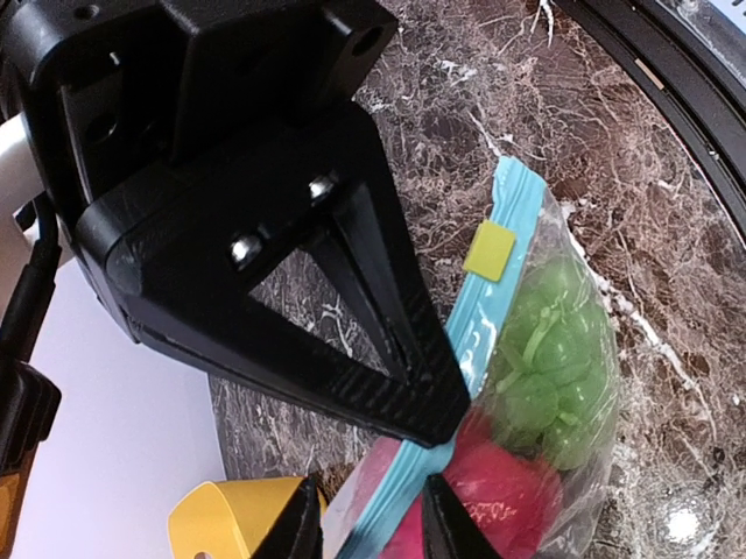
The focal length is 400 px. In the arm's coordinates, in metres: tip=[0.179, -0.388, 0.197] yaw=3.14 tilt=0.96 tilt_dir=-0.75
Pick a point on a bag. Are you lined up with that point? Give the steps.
Bag: at (519, 500)
Going straight down, the gripper lands at: (372, 492)
Gap right in the image ≈ 0.019 m
Gap up in the image ≈ -0.013 m
Image right, in the arm's axes = (cos(yaw), sin(yaw)) = (cos(3.14), sin(3.14)) = (-1.000, 0.002)
Image up, in the arm's axes = (-sin(yaw), cos(yaw)) = (-0.002, -1.000)
Move = gap right * image right + gap up * image up = 0.019 * (-1.000, 0.002) + (-0.013) * (-0.002, -1.000) = (-0.019, 0.013) m
New position = tip + move = (0.179, -0.388) + (-0.019, 0.013) = (0.160, -0.375) m
Length of the move = sqrt((-0.019)^2 + 0.013^2) = 0.023 m
Lined up (within 0.02 m)? 0.023 >= 0.02, so no
